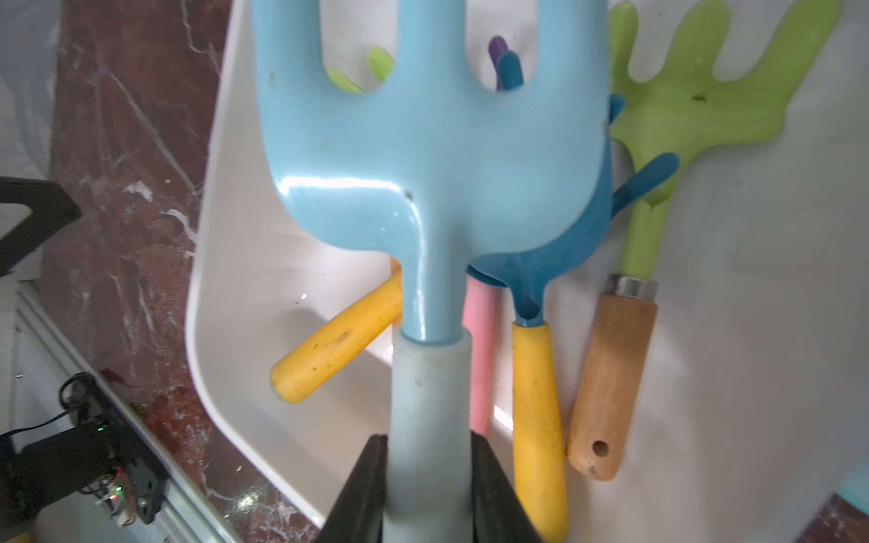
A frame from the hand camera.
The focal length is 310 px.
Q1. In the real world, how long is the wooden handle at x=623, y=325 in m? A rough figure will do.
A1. 0.08

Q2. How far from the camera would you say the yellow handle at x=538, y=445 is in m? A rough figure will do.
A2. 0.14

